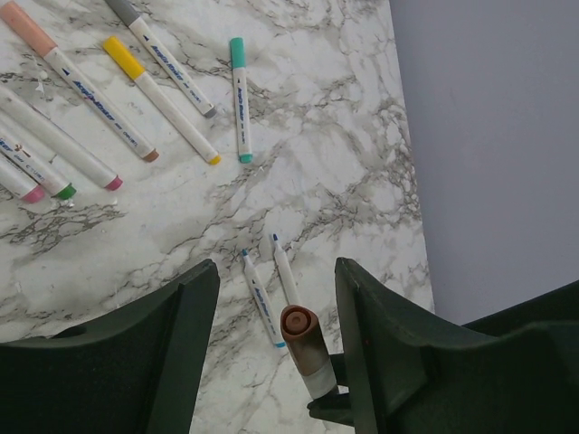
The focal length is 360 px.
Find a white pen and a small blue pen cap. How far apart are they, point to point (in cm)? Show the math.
White pen: pixel (270, 318), depth ≈ 35.4 cm
Small blue pen cap: pixel (238, 51), depth ≈ 34.6 cm
Offset across the image ≈ 26.5 cm
Depth offset = 35.4 - 34.6 = 0.8 cm
Total distance = √(offset across the image² + depth offset²) = √(26.5² + 0.8²) = 26.5 cm
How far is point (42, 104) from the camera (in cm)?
22.7
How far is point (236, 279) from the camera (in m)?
0.34
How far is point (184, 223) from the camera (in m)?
0.30
